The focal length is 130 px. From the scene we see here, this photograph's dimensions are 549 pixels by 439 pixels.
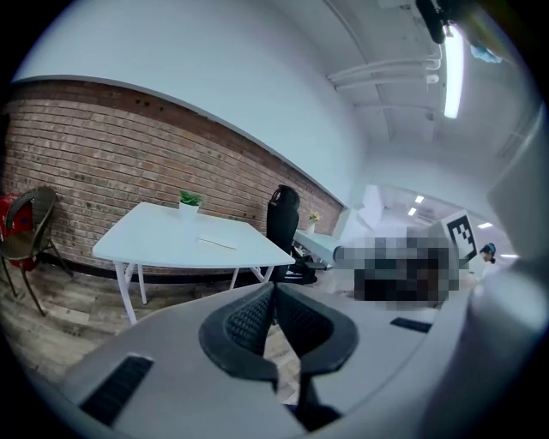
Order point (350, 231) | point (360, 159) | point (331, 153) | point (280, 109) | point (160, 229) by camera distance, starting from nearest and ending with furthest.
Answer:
point (160, 229) → point (280, 109) → point (331, 153) → point (360, 159) → point (350, 231)

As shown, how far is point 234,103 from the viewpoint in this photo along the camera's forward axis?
738 millimetres

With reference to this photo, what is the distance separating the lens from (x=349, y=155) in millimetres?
1913

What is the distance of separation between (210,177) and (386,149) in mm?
3370

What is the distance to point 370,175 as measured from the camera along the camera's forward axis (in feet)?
7.554

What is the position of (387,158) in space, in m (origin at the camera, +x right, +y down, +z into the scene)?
(2.385, -1.282, 2.071)

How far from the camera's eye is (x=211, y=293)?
109.8 cm

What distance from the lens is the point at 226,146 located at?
3.088 ft

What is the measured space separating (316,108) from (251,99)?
2.729 ft

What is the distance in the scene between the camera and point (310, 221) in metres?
1.688

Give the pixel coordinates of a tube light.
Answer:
[452,73]

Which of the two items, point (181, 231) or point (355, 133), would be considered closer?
point (181, 231)

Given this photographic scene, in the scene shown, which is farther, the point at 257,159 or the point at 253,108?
the point at 257,159

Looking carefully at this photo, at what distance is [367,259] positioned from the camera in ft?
0.388

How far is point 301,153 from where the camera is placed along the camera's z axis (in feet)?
4.161

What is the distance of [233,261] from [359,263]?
0.441 metres

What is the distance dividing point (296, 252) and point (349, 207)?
1.938 metres

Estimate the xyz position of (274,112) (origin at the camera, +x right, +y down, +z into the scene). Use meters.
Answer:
(0.000, -0.920, 0.938)
